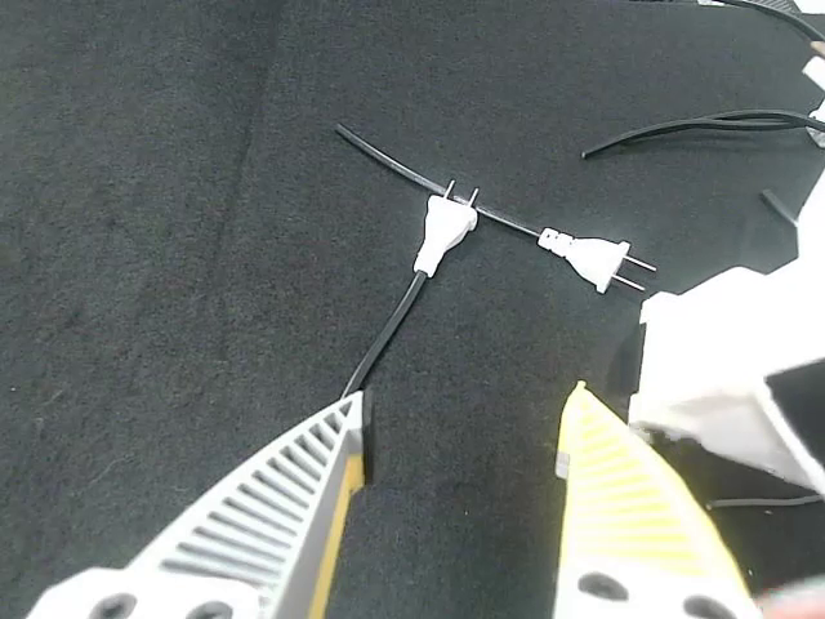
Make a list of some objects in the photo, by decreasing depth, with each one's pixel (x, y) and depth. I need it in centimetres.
black cable: [801, 25]; 38.5 cm
black cable: [748, 120]; 33.5 cm
black cable: [351, 137]; 31.2 cm
black cable: [768, 197]; 30.1 cm
white power plug: [447, 221]; 27.4 cm
white power plug: [597, 261]; 26.6 cm
black cable: [359, 377]; 23.8 cm

